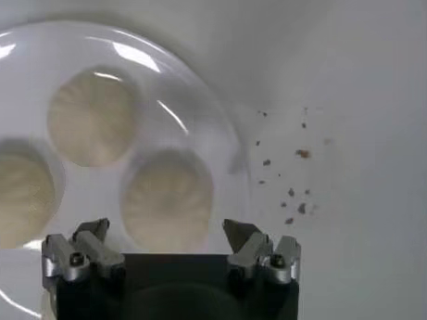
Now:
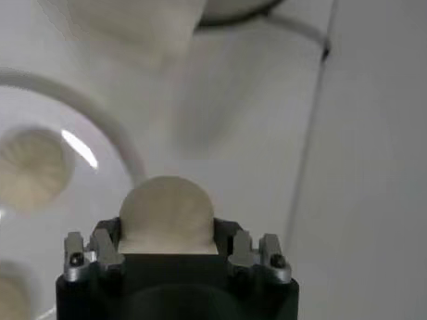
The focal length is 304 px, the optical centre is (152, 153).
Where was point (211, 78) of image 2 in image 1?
out of view
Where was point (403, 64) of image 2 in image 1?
out of view
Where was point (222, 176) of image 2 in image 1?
[360, 28]
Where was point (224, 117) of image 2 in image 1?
out of view
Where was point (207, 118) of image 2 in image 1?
out of view
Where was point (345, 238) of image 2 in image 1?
out of view
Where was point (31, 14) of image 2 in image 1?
out of view
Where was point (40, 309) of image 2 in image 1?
hidden
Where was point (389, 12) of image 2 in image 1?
out of view
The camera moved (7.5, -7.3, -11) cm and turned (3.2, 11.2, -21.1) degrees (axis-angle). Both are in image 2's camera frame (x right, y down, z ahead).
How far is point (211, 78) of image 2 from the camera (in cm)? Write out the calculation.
Match in image 1: out of view, so can't triangulate
Estimated depth ≈ 46.3 cm
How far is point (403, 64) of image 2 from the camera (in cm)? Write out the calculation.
Match in image 1: out of view, so can't triangulate
Estimated depth ≈ 41.9 cm
